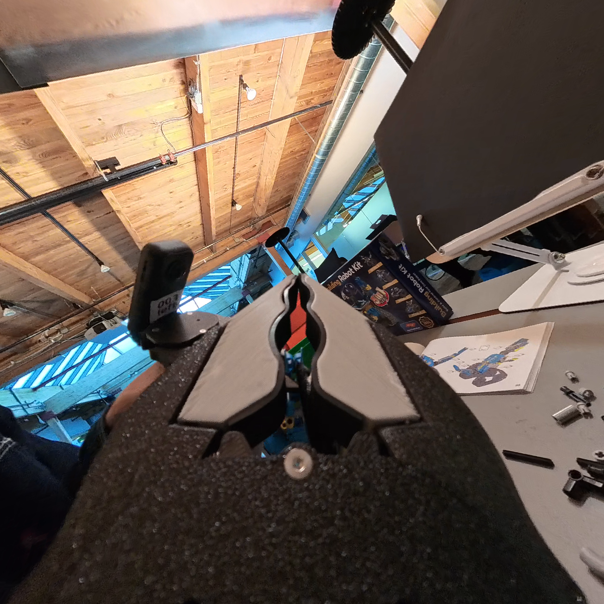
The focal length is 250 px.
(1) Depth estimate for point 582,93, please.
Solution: 22.4 centimetres or so.
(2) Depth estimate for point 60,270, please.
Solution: 374.3 centimetres or so.
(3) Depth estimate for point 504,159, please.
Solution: 29.8 centimetres or so.
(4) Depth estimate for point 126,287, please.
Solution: 479.1 centimetres or so.
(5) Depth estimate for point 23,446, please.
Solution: 27.8 centimetres or so.
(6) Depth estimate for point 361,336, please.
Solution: 9.0 centimetres or so.
